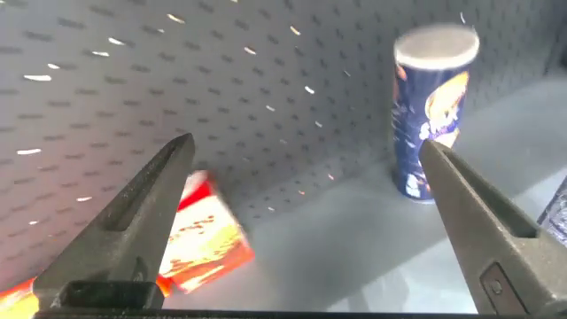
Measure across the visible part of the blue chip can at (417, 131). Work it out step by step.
Real size ≈ 20.7 cm
Edges: (403, 194), (441, 25)
Size in the image = sqrt((441 - 403)^2 + (194 - 25)^2) = 173 px
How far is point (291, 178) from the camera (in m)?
0.40
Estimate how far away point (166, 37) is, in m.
0.25
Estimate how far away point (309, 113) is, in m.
0.36
